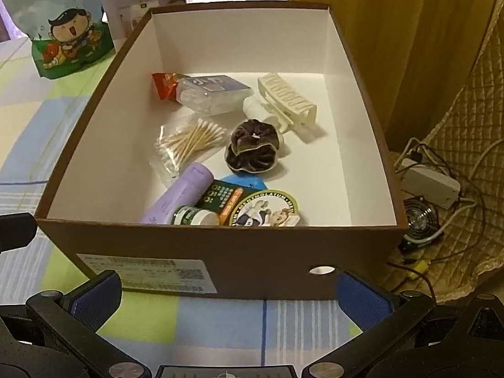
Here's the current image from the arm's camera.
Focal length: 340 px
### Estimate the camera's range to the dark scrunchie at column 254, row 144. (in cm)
~33.2 centimeters.

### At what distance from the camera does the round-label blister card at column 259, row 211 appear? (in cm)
~30.5 centimeters.

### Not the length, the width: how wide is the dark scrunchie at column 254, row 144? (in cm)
~5.1 centimeters.

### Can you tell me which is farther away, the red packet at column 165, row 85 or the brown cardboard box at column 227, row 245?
The red packet.

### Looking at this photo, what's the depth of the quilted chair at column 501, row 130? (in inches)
~19.3 inches.

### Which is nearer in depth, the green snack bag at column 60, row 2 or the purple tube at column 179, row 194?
The purple tube.

